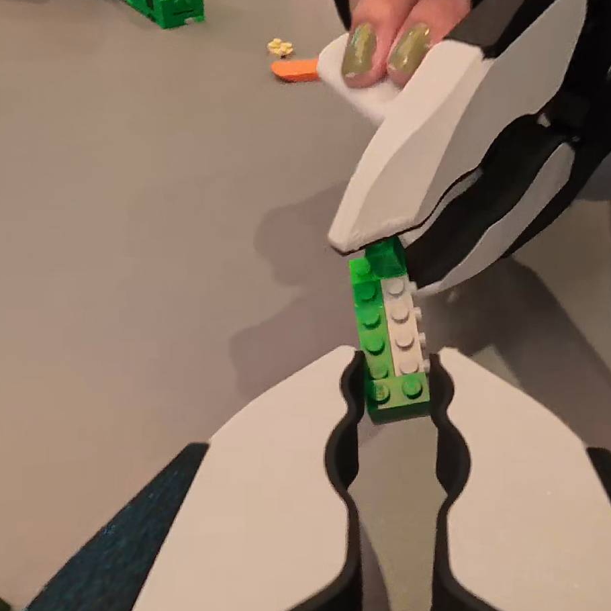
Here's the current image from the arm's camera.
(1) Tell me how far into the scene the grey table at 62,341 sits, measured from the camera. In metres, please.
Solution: 0.216 m
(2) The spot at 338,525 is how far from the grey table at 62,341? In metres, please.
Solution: 0.168 m
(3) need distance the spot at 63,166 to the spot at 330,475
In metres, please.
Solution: 0.249 m
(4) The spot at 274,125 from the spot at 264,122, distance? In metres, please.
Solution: 0.006 m
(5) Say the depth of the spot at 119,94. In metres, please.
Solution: 0.340 m
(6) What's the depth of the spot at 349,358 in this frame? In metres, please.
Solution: 0.119 m
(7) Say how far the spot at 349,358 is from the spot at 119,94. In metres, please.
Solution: 0.273 m
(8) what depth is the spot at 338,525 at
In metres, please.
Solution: 0.075 m
